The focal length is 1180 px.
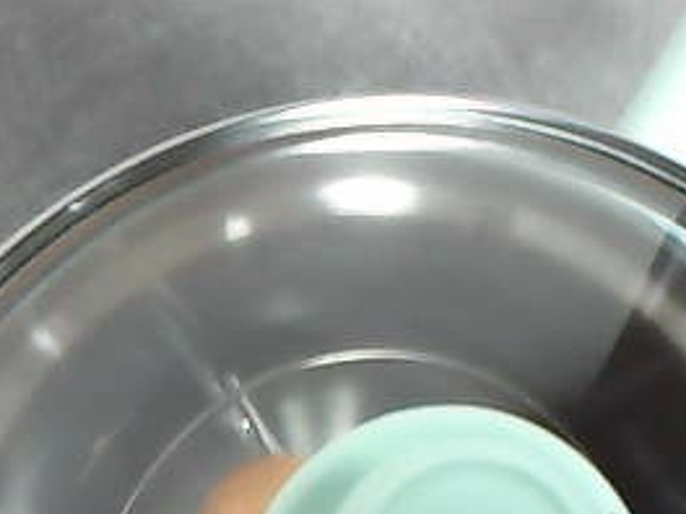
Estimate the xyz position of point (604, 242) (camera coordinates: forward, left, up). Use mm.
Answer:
(181, -41, 2)

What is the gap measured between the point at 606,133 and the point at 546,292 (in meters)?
0.03

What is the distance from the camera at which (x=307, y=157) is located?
175mm

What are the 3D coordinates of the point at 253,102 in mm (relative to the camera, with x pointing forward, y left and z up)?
(373, 27, 48)

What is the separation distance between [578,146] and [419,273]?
1.23 inches

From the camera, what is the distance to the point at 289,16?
1.262ft

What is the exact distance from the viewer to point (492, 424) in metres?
0.12

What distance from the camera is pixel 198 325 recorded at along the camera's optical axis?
7.07 inches

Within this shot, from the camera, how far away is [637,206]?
0.18m

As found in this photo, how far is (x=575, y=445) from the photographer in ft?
0.63

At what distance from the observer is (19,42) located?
1.242ft

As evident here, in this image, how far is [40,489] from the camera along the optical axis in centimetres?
17.2

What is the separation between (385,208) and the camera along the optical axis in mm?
179

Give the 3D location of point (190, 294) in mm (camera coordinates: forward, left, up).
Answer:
(178, 22, -6)
